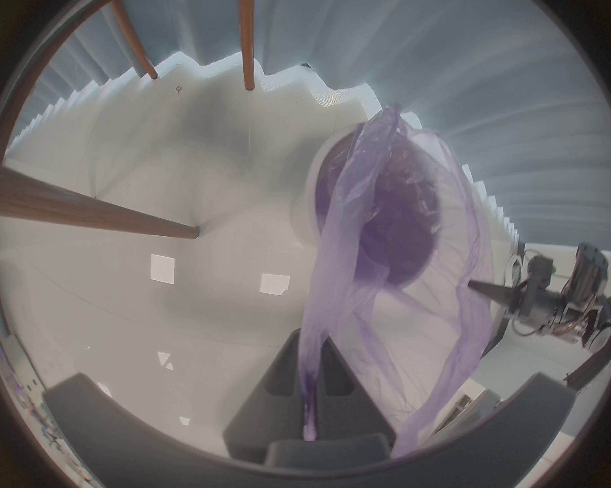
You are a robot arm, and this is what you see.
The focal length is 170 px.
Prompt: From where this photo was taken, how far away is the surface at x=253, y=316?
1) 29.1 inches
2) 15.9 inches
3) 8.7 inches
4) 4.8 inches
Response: 2

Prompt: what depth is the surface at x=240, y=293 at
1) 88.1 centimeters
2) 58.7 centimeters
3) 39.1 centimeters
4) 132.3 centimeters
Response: 3

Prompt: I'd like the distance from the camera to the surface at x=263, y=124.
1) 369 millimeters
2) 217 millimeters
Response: 1

